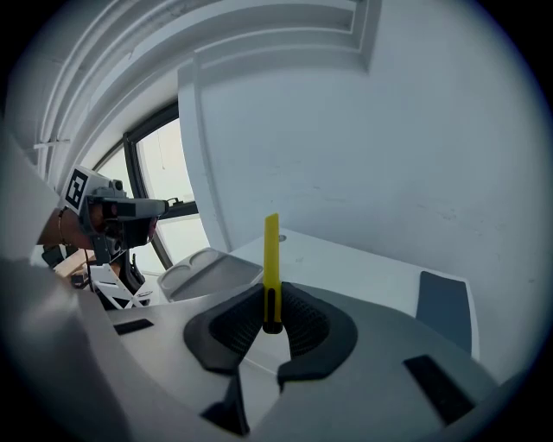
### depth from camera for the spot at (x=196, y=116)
In camera coordinates, the spot at (x=196, y=116) has a depth of 19.2 in.

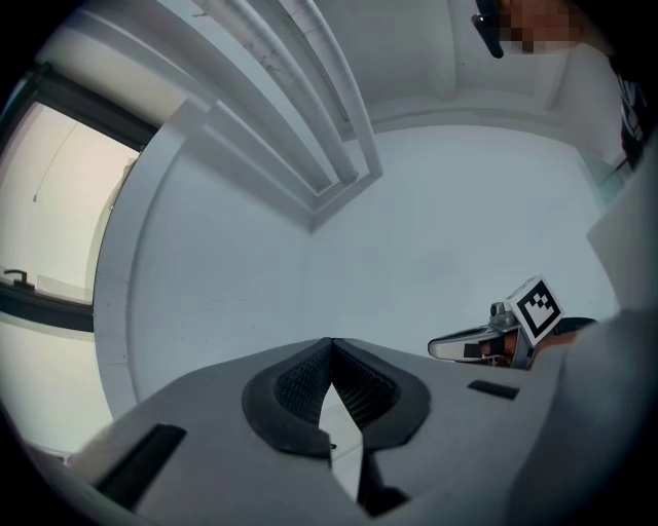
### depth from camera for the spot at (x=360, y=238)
In camera coordinates, the spot at (x=360, y=238) has a depth of 37.6 in.

